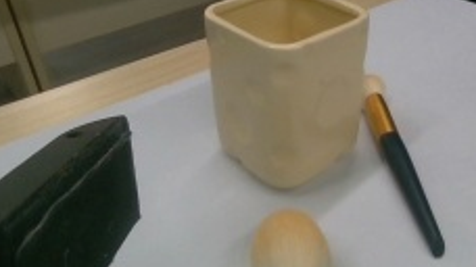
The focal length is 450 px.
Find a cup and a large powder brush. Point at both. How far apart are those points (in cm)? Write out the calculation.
Cup: at (284, 32), depth ~ 32.4 cm
Large powder brush: at (291, 253), depth ~ 21.6 cm
Gap across the image ~ 12.3 cm
Depth gap = 32.4 - 21.6 = 10.8 cm
Distance = sqrt(gap across the image**2 + depth gap**2) = sqrt(12.3**2 + 10.8**2) = 16.4 cm
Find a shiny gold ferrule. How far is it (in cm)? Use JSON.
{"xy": [378, 113], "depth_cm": 34.8}
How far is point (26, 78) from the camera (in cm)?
138.1
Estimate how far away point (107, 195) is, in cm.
7.8
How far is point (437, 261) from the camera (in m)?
0.26
